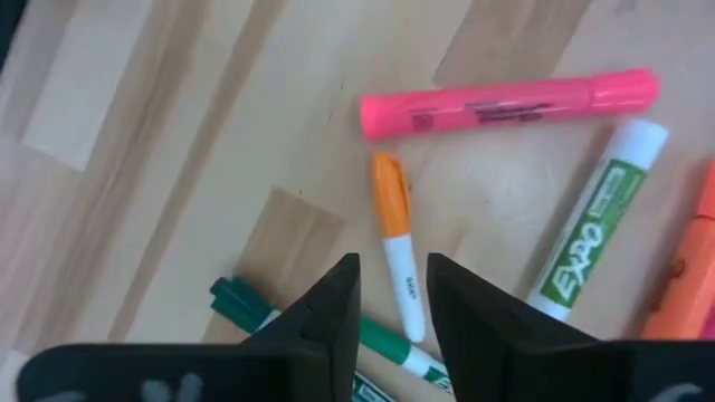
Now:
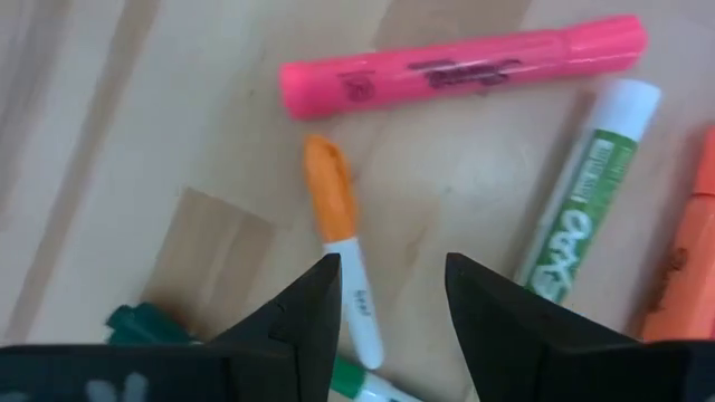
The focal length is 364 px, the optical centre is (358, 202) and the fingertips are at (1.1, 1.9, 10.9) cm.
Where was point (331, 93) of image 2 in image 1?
[399, 123]
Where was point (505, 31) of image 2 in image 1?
[541, 77]
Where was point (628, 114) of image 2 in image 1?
[639, 149]
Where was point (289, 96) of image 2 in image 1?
[366, 124]
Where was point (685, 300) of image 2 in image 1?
[681, 303]
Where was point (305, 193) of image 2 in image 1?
[370, 197]
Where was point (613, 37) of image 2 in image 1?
[630, 87]
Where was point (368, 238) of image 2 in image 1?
[419, 235]
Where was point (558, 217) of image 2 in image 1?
[577, 227]
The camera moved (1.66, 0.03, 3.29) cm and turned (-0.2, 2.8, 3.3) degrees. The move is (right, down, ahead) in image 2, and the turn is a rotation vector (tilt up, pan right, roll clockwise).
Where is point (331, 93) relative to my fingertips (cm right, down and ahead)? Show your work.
In image 1: (399, 123)
Lens distortion: small
Without the rotation = (399, 123) rotated by (0.2, -2.8, -3.3) degrees = (376, 120)
Disparity in x = 376 − 331 = 45 px
Pixels from centre = 376 − 358 = 18 px
Depth = (focal length × move right − pixels from centre × move ahead) ÷ disparity = (364 × 1.66 − 18 × 3.29) ÷ 45 = (604.24 − 59.22) ÷ 45 = 545.02 ÷ 45 = 12.1 cm
Right of the camera = (x − centre x) × depth ÷ focal length = (331 − 358) × 12.1 ÷ 364 = -0.9 cm
Down from the camera = (y − centre y) × depth ÷ focal length = (93 − 202) × 12.1 ÷ 364 = -3.6 cm
Offset = (right, down, depth) − fingertips = (-0.9, -3.6, 12.1) − (1.1, 1.9, 10.9) = (-2.0, -5.5, 1.2) cm
If I closed now, would that point be between the fingertips? no
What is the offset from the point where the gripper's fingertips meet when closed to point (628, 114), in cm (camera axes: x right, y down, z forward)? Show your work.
In image 1: (639, 149)
Lens distortion: small
Without the rotation = (639, 149) rotated by (0.2, -2.8, -3.3) degrees = (608, 135)
Disparity in y = 135 − 114 = 21 px
Pixels from centre = 135 − 202 = -67 px
Depth = (focal length × move down − pixels from centre × move ahead) ÷ disparity = (364 × 0.03 − (-67) × 3.29) ÷ 21 = (10.92 − (-220.43)) ÷ 21 = 231.35 ÷ 21 = 11.0 cm
Right of the camera = (x − centre x) × depth ÷ focal length = (628 − 358) × 11.0 ÷ 364 = 8.2 cm
Down from the camera = (y − centre y) × depth ÷ focal length = (114 − 202) × 11.0 ÷ 364 = -2.7 cm
Offset = (right, down, depth) − fingertips = (8.2, -2.7, 11.0) − (1.1, 1.9, 10.9) = (7.1, -4.6, 0.1) cm
If I closed now, would that point be between the fingertips? no
